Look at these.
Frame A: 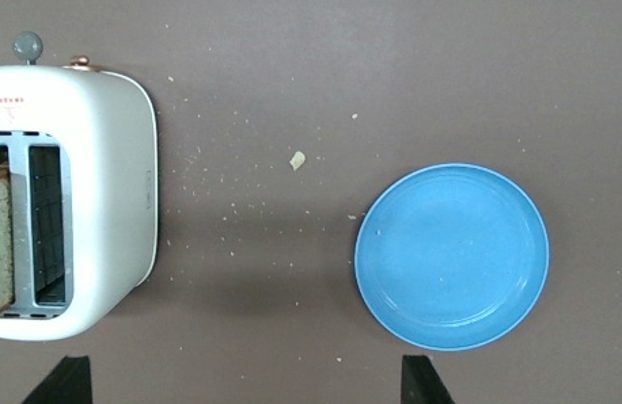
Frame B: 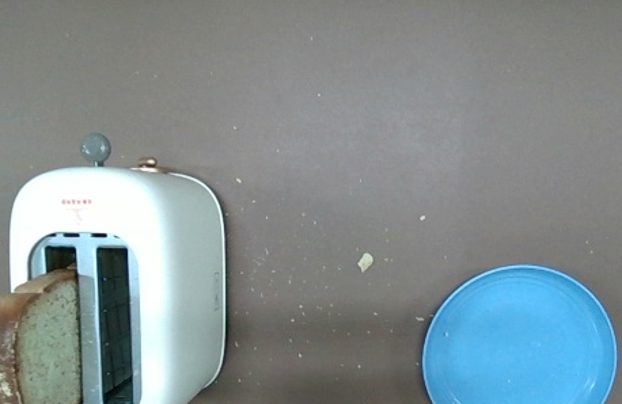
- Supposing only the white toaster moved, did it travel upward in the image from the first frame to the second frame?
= no
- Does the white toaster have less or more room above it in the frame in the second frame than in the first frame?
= more
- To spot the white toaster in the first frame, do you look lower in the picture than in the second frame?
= no
